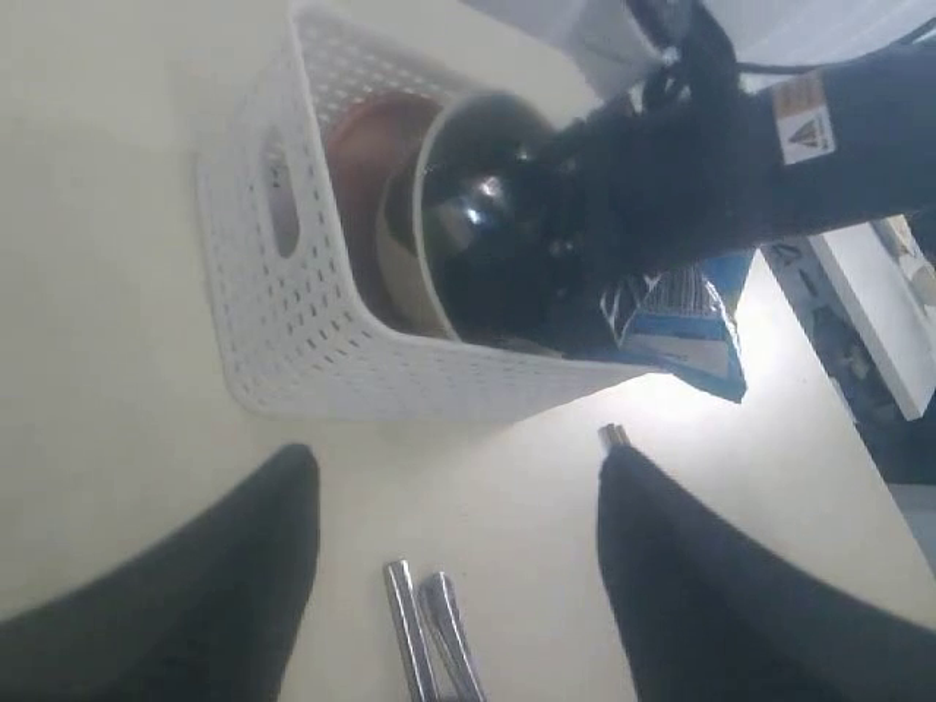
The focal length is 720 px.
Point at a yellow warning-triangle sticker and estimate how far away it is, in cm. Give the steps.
Position in the image: (810, 126)
Edges: (794, 79), (810, 158)
Apparent span = √((810 - 794)² + (158 - 79)²) = 81 px
Physical span ≈ 2.6 cm
Distance = focal length · physical span / apparent span = 720 · 2.6 / 81 = 23.1 cm
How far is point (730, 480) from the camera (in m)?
0.56
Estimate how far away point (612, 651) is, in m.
0.37
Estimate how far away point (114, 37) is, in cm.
32.0
